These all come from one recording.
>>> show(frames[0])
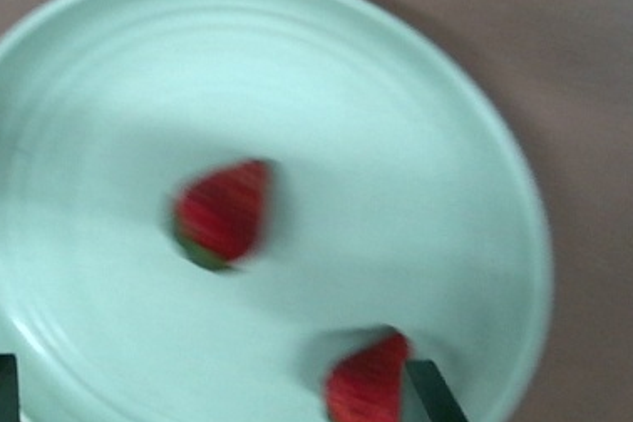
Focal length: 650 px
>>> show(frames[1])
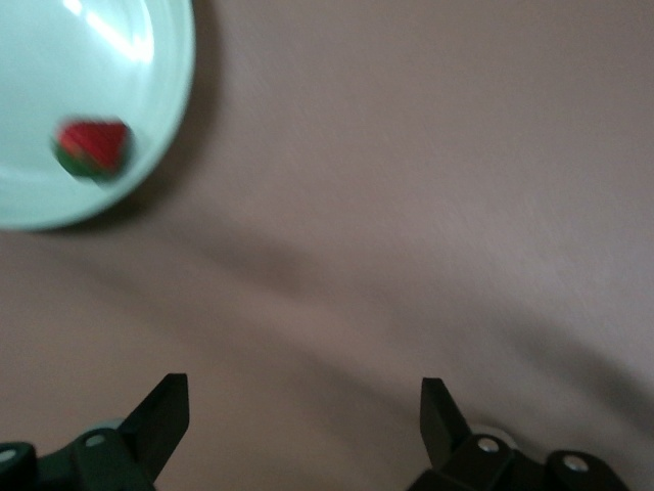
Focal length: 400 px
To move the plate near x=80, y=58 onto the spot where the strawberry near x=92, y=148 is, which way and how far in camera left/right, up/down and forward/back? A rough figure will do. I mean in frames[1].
right 1 cm / down 5 cm / back 1 cm

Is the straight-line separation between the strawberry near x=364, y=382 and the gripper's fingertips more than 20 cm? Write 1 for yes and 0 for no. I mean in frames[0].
0

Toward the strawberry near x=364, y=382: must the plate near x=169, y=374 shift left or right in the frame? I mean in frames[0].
right

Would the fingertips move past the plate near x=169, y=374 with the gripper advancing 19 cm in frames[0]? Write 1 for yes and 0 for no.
1

